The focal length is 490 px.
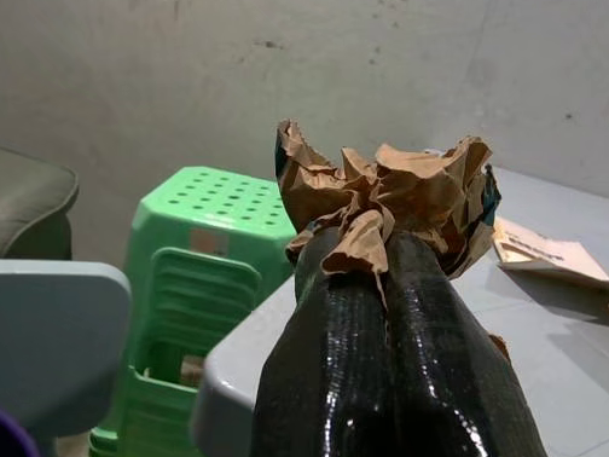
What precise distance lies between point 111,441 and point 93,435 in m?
0.033

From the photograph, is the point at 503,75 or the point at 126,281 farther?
the point at 503,75

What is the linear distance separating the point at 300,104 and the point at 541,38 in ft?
1.521

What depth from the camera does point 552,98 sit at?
2.758 feet

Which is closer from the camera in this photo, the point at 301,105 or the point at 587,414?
the point at 587,414

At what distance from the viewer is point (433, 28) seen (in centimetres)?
86.2

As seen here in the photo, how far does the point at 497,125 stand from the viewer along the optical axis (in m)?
0.876

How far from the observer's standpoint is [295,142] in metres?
0.136

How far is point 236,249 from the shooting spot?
0.772 meters

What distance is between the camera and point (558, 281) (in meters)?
0.402

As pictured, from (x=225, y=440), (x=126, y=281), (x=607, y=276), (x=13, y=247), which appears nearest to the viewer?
(x=225, y=440)

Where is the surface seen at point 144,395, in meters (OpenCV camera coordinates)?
(-0.270, 0.284, 0.853)

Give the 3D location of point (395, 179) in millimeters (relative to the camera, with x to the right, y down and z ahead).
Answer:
(22, -11, 113)

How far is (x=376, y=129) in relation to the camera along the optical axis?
946mm

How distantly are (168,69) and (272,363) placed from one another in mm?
1109

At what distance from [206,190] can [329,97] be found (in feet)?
1.006

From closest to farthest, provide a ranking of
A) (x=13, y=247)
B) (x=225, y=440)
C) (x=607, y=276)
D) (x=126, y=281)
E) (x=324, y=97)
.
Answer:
1. (x=225, y=440)
2. (x=607, y=276)
3. (x=126, y=281)
4. (x=13, y=247)
5. (x=324, y=97)

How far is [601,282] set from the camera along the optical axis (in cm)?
35.2

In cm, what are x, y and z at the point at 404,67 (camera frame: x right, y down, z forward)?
(18.8, -30.3, 89.6)

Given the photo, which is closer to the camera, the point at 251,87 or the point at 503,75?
the point at 503,75

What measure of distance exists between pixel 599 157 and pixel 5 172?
1.051 metres

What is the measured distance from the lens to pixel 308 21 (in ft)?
3.049

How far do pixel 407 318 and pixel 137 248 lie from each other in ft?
2.558
